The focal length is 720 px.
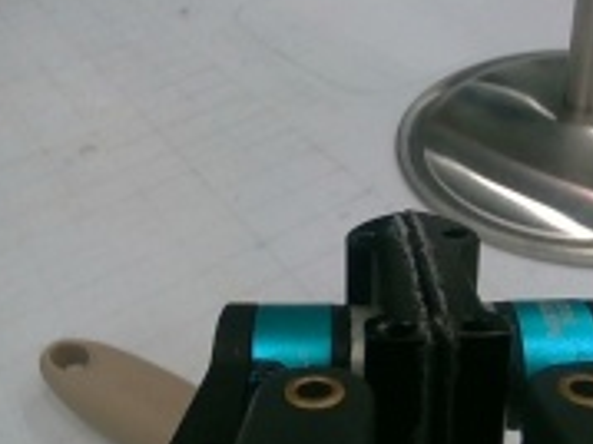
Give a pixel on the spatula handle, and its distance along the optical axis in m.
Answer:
(130, 395), 0.193 m

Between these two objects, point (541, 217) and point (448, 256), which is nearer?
point (448, 256)

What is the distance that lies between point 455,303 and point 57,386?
0.502 ft

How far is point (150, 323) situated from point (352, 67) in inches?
6.99

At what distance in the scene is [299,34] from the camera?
1.282 feet

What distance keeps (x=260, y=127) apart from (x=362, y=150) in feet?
0.166

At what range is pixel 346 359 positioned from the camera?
0.079 m

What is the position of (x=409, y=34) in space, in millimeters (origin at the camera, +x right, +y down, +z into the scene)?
(59, -97, 375)

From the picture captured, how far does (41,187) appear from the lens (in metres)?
0.306

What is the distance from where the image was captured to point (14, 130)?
34.6 cm

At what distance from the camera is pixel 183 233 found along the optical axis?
0.269 metres

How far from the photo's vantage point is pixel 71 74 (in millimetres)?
385

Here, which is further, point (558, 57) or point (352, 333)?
point (558, 57)

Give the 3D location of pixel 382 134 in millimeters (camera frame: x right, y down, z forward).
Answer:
(37, -37, 306)

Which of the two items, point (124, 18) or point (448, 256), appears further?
point (124, 18)

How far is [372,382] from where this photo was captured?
0.075m

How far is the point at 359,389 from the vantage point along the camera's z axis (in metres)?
0.067
